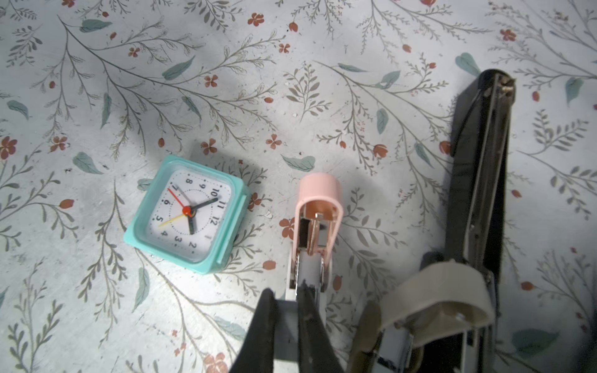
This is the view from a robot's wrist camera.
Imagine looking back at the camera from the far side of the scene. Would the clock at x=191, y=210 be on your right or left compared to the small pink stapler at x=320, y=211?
Right
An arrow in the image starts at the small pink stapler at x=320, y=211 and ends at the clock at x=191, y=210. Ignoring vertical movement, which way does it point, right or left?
Left
